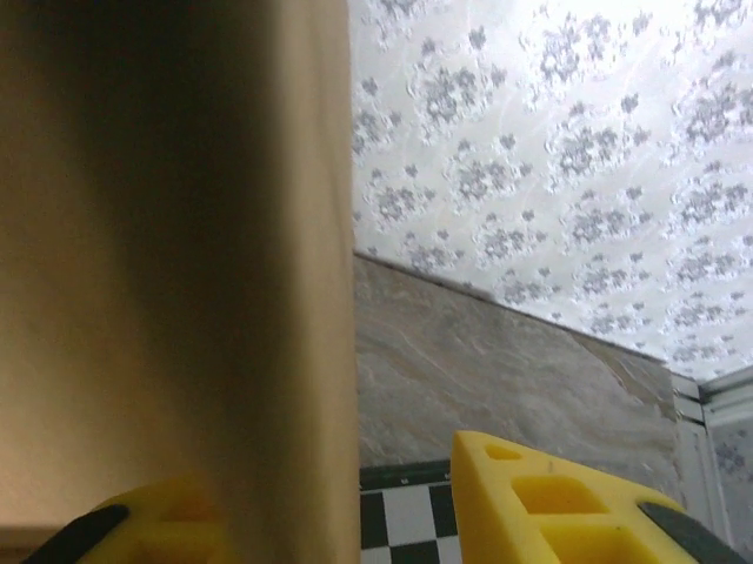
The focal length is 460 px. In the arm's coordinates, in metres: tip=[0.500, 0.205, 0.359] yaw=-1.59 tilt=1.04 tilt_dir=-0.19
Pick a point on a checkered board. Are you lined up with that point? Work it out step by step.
Checkered board: at (408, 528)
Spot straight below the gripper: (271, 548)
Offset right in the image ≈ 0.103 m
Offset up in the image ≈ 0.012 m
Image right, in the arm's axes = (cos(yaw), sin(yaw)) = (cos(-1.59), sin(-1.59)) = (-0.019, -1.000)
Image up, in the arm's axes = (-sin(yaw), cos(yaw)) = (1.000, -0.019)
Move = offset right * image right + offset up * image up = 0.103 * (-0.019, -1.000) + 0.012 * (1.000, -0.019) = (0.010, -0.103) m
Target = tip + move = (0.500, 0.205) + (0.010, -0.103) = (0.510, 0.102) m
Distance to move = sqrt(0.010^2 + (-0.103)^2) = 0.103 m
Lined up (within 0.02 m)? 0.103 >= 0.02, so no
